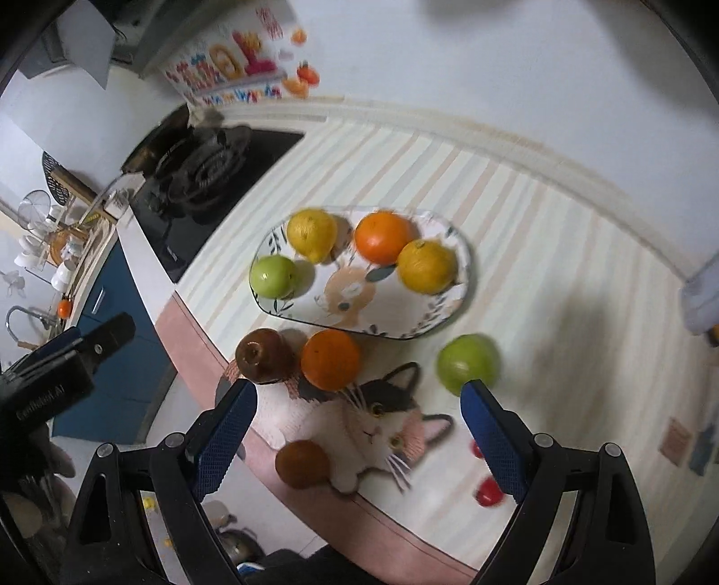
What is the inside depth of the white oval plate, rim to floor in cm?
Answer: 2.1
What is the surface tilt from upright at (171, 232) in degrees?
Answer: 90
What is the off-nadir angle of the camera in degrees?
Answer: 28
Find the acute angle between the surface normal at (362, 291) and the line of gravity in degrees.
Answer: 2
